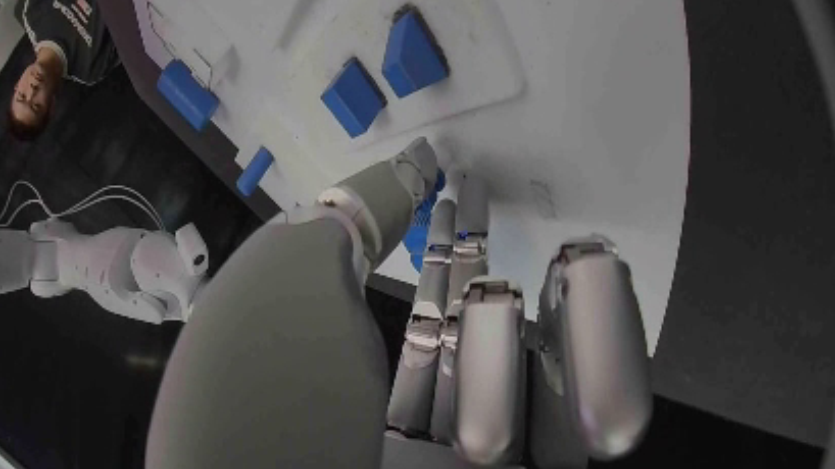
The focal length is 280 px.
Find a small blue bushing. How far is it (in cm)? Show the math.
Pixel: (352, 96)
Edge pixels: (337, 75), (370, 122)
Size in the image = √((370 - 337)² + (122 - 75)²) = 57 px
Real size ≈ 2.1 cm
Distance from the camera = focal length · real size / size in the image = 280 · 2.1 / 57 = 10.3 cm
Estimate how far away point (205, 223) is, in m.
0.889
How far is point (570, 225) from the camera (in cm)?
10.8
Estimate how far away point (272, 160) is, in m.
0.230
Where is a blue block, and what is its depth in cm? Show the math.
Pixel: (413, 60)
Edge pixels: (392, 28), (426, 86)
Size in the image = √((426 - 392)² + (86 - 28)²) = 67 px
Real size ≈ 1.9 cm
Distance from the camera = focal length · real size / size in the image = 280 · 1.9 / 67 = 7.9 cm
